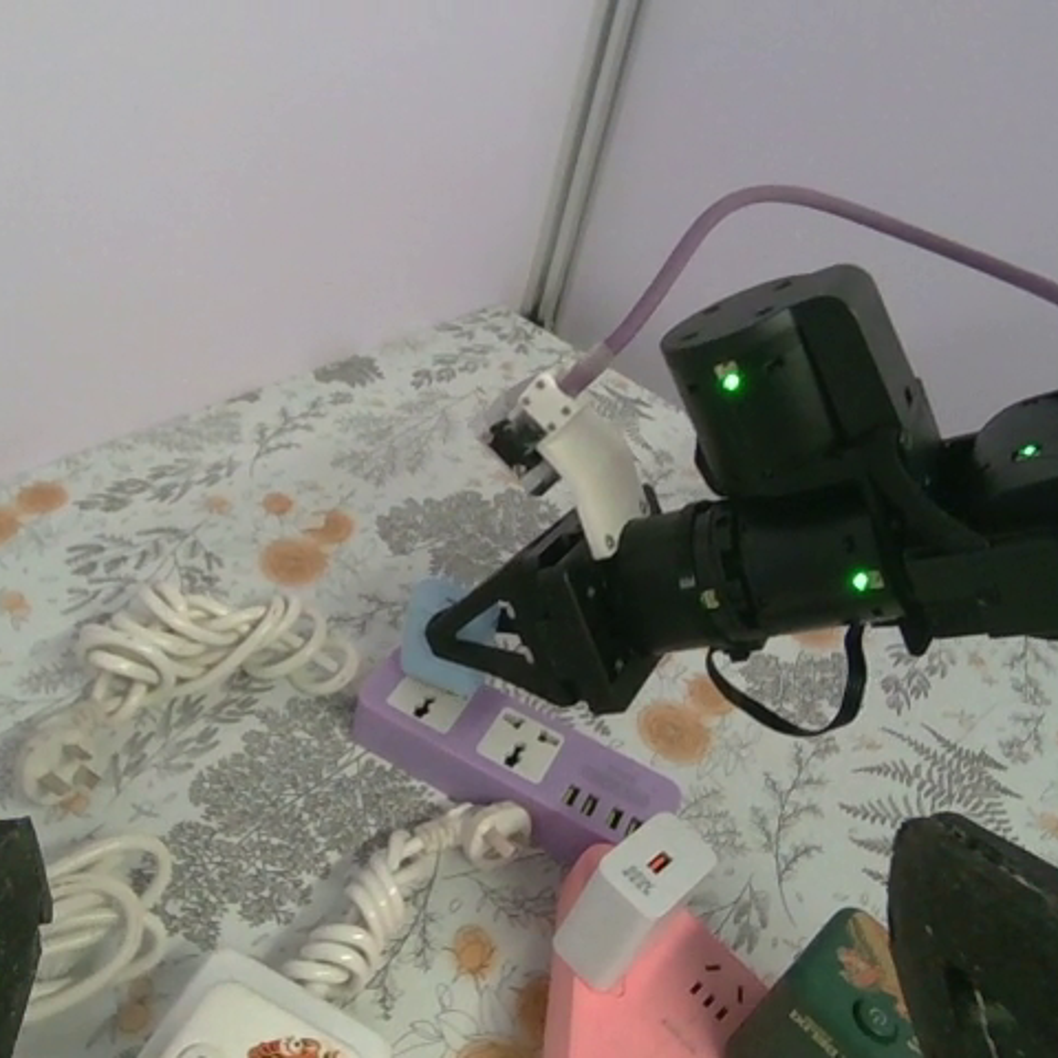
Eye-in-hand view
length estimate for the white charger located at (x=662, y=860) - 7.0 cm.
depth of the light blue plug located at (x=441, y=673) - 46.1 cm.
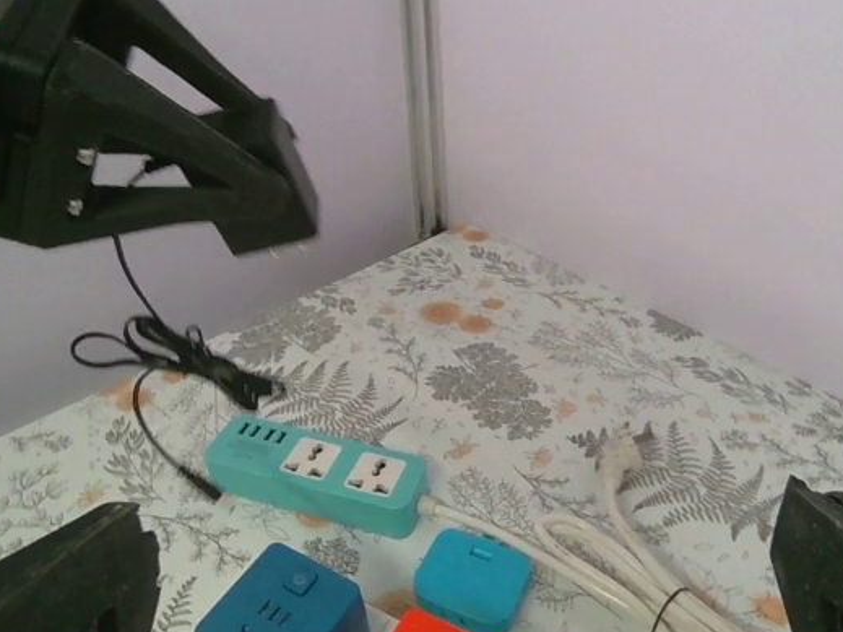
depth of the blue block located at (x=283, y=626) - 32.5 cm.
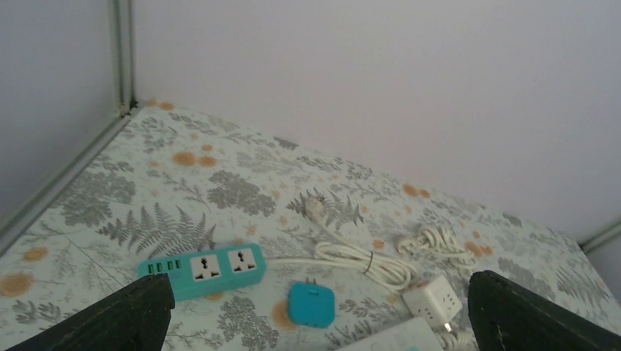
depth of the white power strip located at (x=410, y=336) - 43.9 cm.
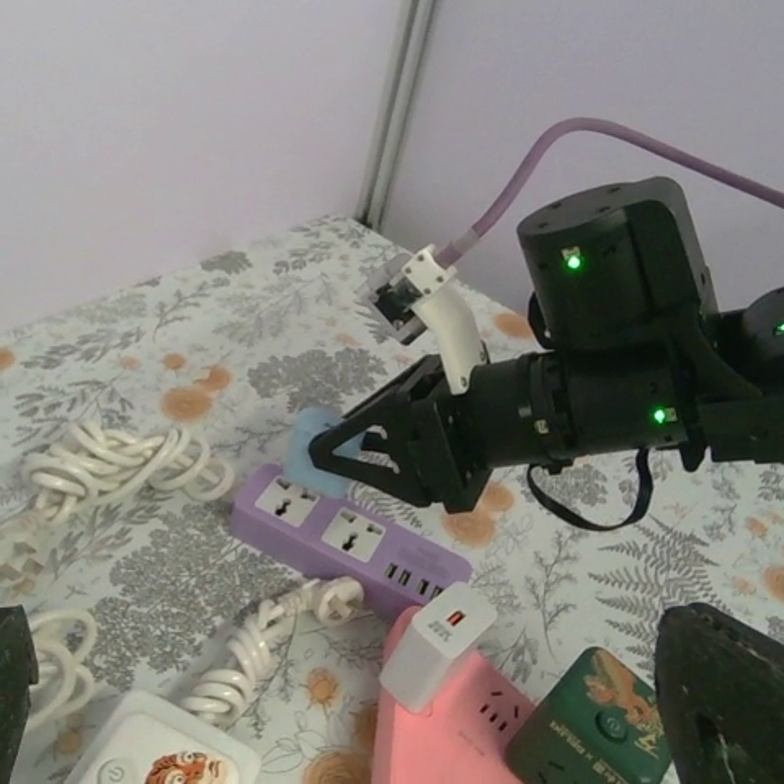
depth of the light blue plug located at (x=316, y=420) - 44.5 cm.
